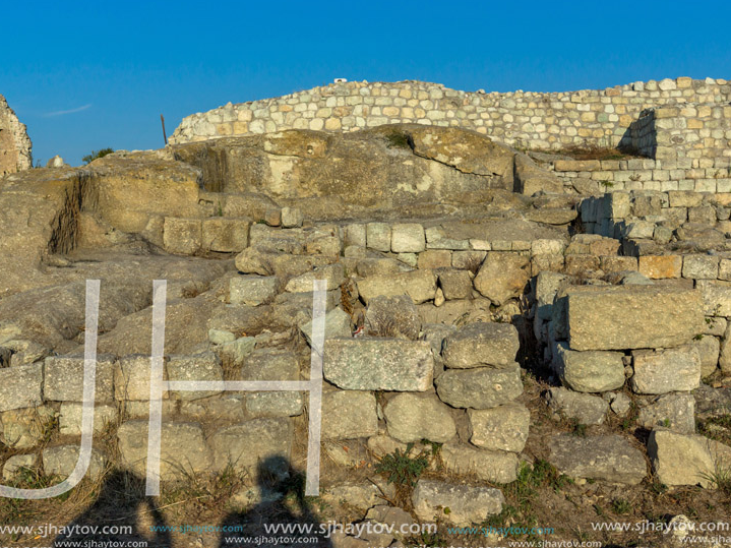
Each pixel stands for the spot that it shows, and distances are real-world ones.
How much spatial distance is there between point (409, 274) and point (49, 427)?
3872 mm

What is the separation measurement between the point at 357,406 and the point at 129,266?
156 inches

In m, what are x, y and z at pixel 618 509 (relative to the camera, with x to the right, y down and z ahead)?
(1.60, 1.50, 4.22)

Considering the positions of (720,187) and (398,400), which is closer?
(398,400)

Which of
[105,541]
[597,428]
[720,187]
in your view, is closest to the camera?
[105,541]

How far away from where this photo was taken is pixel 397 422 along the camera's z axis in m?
4.37

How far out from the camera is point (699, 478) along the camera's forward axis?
438cm

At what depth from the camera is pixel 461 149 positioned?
1157 centimetres

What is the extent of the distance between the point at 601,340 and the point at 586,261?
239cm

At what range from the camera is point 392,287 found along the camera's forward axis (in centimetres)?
680

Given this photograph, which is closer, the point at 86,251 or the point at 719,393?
the point at 719,393

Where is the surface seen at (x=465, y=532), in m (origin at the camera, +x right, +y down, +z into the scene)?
(0.61, 1.60, 4.07)

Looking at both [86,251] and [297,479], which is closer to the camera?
[297,479]

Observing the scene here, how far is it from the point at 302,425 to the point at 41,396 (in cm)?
179

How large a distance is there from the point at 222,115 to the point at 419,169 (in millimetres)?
4930

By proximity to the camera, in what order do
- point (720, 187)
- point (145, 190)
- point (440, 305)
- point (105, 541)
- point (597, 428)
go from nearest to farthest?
point (105, 541), point (597, 428), point (440, 305), point (145, 190), point (720, 187)

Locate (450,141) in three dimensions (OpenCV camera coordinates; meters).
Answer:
(1.51, -2.35, 11.56)

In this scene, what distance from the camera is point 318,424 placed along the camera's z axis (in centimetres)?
434

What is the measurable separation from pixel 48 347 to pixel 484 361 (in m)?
3.32

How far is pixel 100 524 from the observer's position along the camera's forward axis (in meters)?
3.94

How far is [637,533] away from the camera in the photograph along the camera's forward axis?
4.03 m

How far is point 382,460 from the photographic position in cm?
437

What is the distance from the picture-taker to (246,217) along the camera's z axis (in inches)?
356
